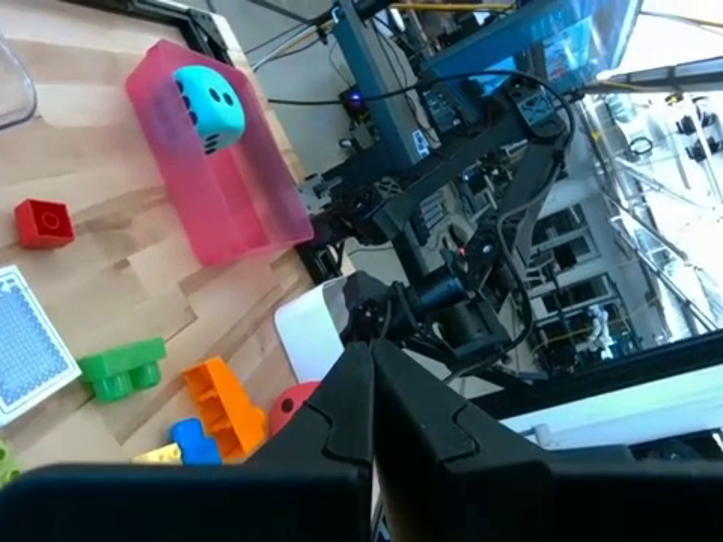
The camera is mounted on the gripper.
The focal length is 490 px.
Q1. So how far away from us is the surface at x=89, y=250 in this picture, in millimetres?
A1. ~408 millimetres

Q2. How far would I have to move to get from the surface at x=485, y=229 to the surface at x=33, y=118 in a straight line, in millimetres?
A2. ~481 millimetres

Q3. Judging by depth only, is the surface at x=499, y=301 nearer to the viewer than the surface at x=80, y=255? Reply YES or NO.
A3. NO

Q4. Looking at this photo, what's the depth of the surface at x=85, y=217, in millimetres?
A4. ~416 millimetres

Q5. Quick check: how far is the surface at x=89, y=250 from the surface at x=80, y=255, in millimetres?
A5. ~12 millimetres

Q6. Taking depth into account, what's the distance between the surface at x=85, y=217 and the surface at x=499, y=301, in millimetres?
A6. ~442 millimetres

